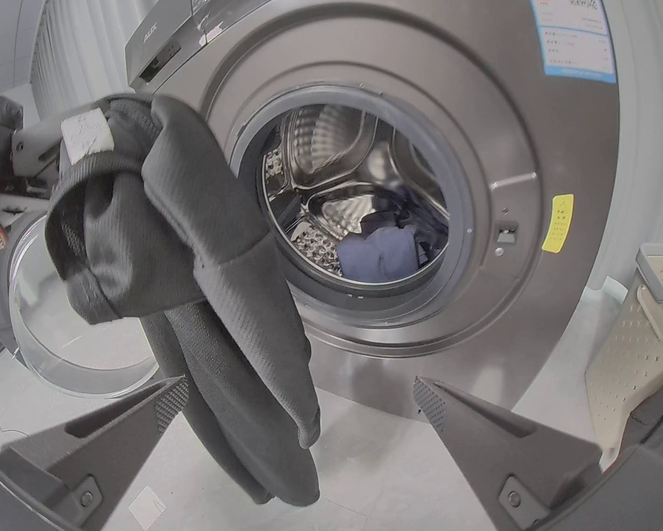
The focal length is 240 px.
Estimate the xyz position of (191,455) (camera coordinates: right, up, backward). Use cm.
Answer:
(-34.0, -50.0, -46.0)

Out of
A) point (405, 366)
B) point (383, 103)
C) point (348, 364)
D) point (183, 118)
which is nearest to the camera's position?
point (183, 118)

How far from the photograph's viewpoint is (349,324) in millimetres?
385

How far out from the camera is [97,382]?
273 mm

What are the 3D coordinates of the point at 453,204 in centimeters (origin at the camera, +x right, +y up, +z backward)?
(11.6, 5.6, -21.6)

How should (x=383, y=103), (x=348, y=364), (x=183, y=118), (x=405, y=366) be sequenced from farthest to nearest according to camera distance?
(x=348, y=364)
(x=405, y=366)
(x=383, y=103)
(x=183, y=118)

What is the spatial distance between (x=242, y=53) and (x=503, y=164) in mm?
281

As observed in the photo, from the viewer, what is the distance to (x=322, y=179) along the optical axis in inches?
23.47

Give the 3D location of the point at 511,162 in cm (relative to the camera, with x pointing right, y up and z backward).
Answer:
(15.4, 8.4, -17.3)

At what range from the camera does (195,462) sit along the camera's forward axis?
0.445 m

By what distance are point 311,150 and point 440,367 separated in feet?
1.749

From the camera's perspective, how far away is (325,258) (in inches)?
24.10

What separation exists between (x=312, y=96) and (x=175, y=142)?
176mm

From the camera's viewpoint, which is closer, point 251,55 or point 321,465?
point 251,55

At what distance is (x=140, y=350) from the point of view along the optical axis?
0.345m

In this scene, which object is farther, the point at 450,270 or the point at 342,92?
the point at 450,270

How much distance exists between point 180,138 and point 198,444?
2.364ft

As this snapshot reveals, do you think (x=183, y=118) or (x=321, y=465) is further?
(x=321, y=465)

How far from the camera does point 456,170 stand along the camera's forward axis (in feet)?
0.649

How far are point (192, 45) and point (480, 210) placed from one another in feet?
1.224

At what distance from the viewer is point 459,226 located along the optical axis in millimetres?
225

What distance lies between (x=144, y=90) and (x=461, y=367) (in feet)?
2.164

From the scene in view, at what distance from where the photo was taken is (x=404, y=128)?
194 millimetres
